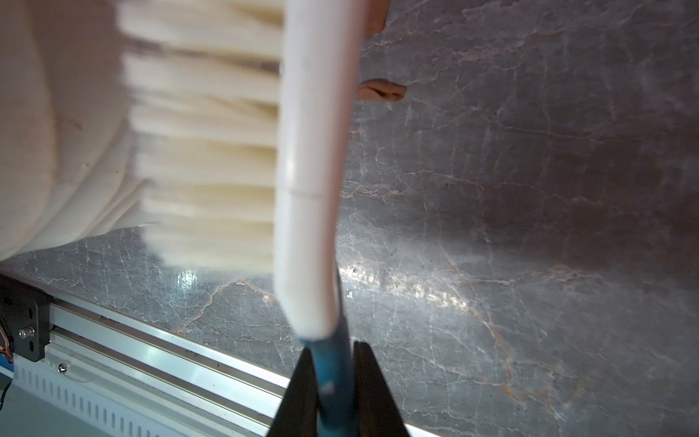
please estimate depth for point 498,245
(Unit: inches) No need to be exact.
Its depth is about 7 inches.
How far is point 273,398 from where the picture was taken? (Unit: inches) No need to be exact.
Looks like 9 inches.
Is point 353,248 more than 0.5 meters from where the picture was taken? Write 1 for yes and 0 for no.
0
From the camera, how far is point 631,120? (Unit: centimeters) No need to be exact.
15 centimeters, roughly.
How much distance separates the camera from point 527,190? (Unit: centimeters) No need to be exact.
About 17 centimeters.
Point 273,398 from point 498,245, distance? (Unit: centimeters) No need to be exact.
About 20 centimeters, straight-line.
